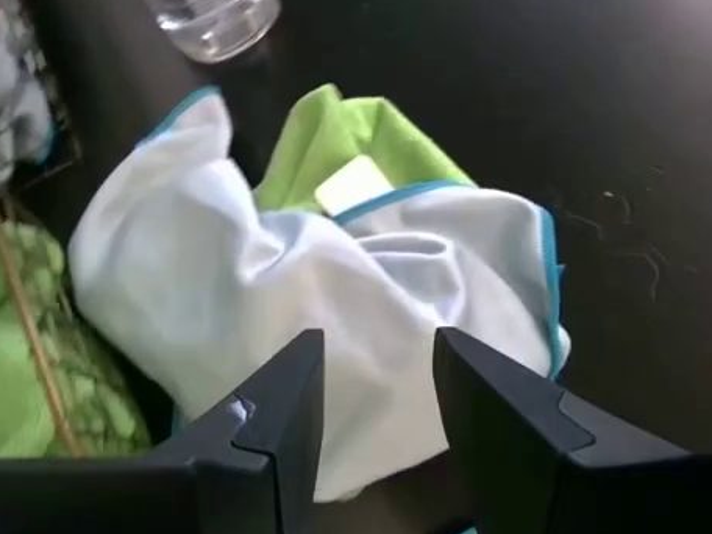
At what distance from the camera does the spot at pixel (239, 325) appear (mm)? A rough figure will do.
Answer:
213
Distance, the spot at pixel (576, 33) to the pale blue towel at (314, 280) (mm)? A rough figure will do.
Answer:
245
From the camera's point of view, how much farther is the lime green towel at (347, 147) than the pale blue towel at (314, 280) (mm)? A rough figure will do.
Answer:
49
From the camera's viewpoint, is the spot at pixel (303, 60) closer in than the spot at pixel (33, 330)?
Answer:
No
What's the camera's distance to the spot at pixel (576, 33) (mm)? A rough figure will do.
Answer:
324
